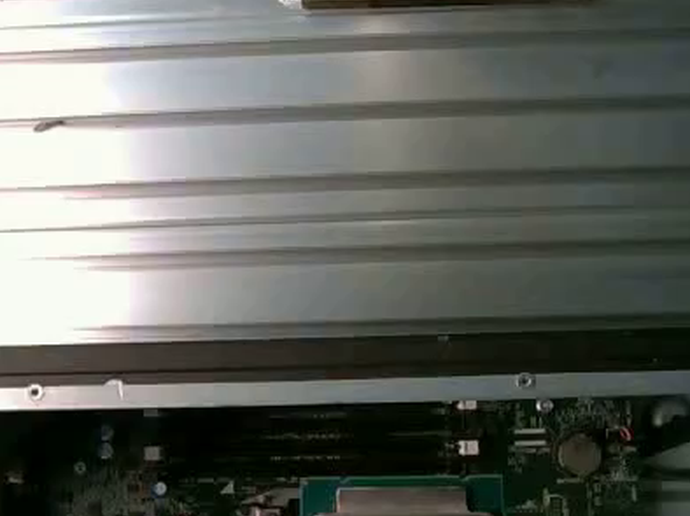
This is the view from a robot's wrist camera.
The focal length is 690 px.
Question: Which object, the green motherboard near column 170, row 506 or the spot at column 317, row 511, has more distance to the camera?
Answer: the green motherboard near column 170, row 506

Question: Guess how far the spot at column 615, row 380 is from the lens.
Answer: 7.4 inches

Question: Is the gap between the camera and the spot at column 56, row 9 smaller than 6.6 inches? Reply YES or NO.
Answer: NO

